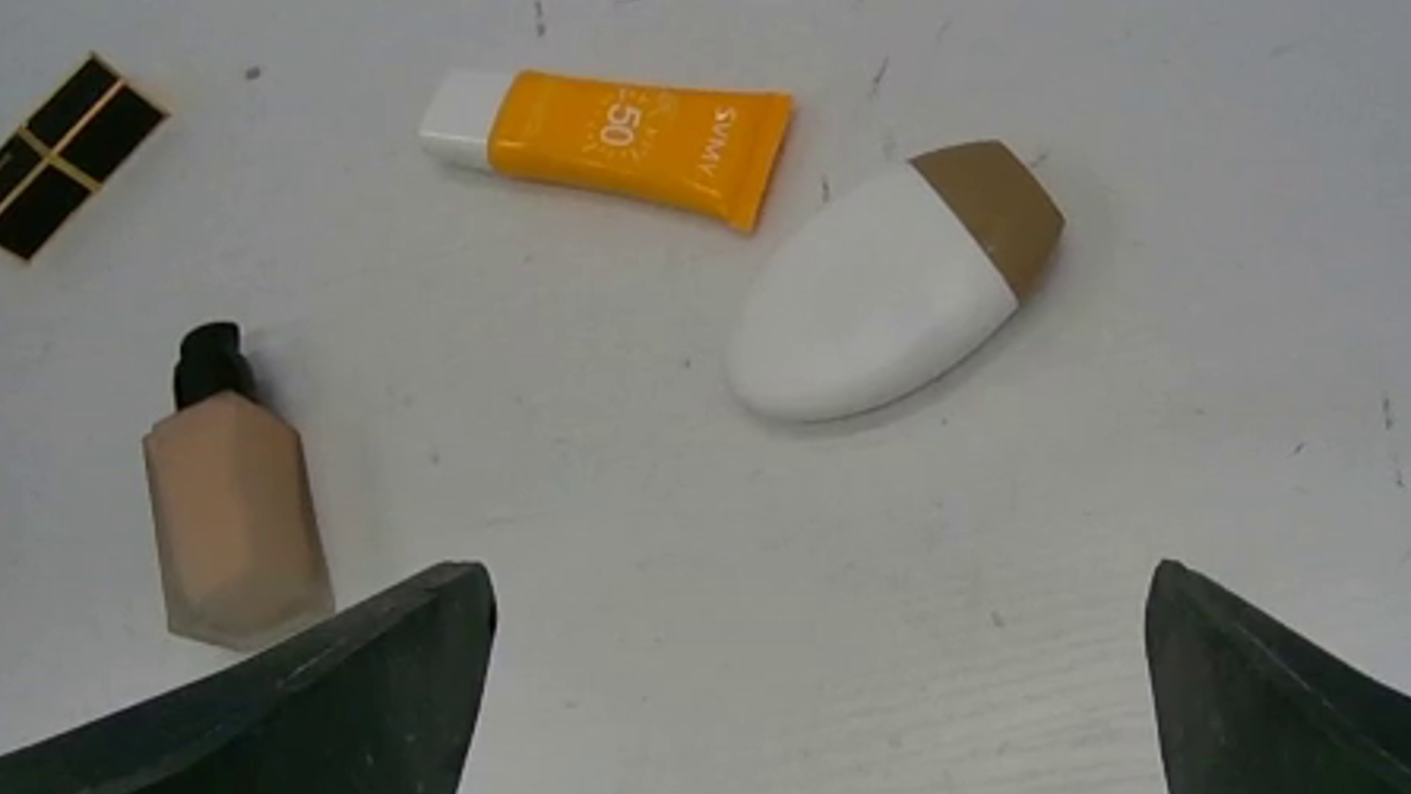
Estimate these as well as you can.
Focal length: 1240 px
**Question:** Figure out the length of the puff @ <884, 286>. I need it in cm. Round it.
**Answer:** Roughly 10 cm.

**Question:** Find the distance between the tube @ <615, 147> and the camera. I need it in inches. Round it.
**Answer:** Roughly 15 in.

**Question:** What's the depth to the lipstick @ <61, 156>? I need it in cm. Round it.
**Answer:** Roughly 42 cm.

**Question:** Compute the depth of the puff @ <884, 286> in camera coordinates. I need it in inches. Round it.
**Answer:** Roughly 13 in.

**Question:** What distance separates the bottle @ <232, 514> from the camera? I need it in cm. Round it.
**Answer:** Roughly 35 cm.

